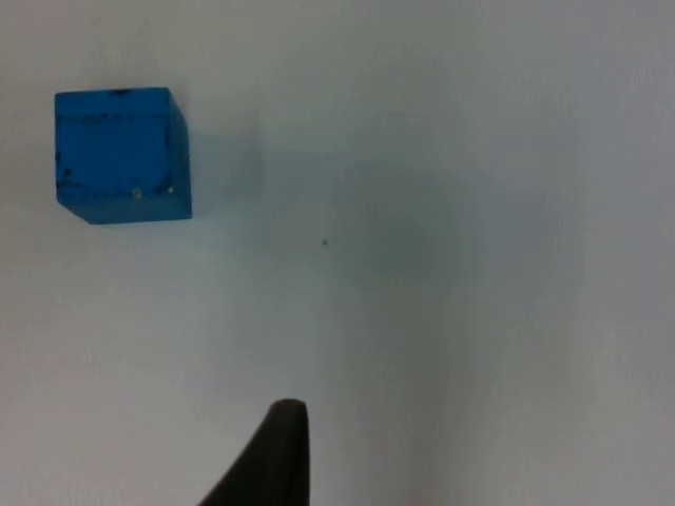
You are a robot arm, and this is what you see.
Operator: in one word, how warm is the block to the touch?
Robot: unknown
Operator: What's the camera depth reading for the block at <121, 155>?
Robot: 284 mm.
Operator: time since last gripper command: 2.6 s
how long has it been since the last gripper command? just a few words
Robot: 2.6 seconds
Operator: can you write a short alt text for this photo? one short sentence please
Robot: a scuffed blue block sits on a pale, plain surface with a dark gripper tip at the bottom edge.
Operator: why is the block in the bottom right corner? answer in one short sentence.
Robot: it isn't, the block is in the upper left part of the photo.
